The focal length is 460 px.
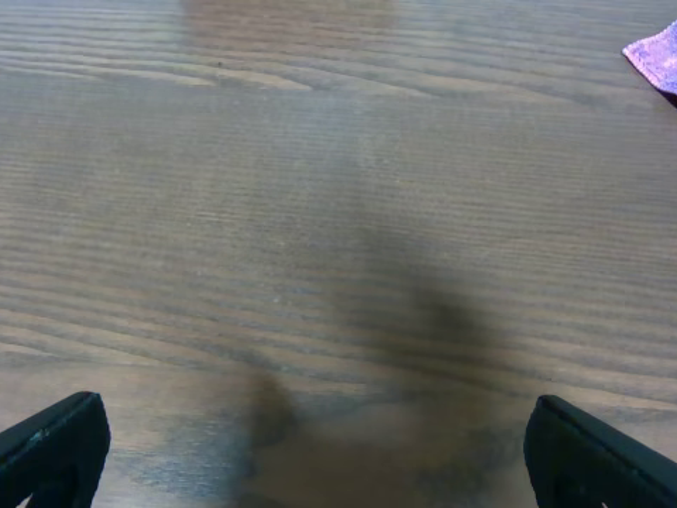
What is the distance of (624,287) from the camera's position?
0.218 m

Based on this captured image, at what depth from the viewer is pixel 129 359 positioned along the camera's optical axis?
191 mm

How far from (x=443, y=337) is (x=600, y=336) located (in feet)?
0.224

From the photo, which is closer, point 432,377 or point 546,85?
point 432,377

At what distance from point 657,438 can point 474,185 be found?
0.135 metres

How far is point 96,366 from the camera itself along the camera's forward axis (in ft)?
0.618

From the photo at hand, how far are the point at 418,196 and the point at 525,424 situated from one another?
0.385ft

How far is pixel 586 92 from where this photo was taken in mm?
289

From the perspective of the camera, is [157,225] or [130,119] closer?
[157,225]

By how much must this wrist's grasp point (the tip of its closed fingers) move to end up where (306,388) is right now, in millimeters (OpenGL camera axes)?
(-7, -21, -93)

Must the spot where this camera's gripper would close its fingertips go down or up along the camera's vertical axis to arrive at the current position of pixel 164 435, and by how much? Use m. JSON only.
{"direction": "down", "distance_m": 0.037}

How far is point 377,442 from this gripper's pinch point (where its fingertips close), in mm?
94

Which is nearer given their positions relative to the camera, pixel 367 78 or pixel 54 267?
pixel 54 267

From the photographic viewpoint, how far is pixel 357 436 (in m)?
0.178

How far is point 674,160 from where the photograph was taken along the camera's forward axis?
0.856ft

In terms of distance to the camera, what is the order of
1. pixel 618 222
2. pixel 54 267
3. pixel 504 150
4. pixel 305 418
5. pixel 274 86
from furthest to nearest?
pixel 274 86 → pixel 504 150 → pixel 618 222 → pixel 54 267 → pixel 305 418

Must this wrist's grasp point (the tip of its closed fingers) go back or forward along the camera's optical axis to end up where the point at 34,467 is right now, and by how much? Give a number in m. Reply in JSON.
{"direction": "back", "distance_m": 0.025}

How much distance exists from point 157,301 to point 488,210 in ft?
0.552

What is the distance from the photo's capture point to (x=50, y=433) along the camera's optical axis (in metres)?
0.073

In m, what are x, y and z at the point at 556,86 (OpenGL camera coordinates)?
(0.135, 0.104, -0.291)

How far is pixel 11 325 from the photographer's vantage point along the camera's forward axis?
19.6 cm

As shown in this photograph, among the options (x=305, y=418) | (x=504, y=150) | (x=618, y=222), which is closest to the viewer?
(x=305, y=418)

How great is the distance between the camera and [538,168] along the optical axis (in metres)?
0.254

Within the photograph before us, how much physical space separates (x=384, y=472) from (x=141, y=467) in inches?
3.62

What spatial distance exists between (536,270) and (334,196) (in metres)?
0.104

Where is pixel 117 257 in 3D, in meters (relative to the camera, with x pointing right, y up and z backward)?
(-0.107, -0.002, -0.216)

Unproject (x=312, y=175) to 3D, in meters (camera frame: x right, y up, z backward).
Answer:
(-0.014, 0.042, -0.247)
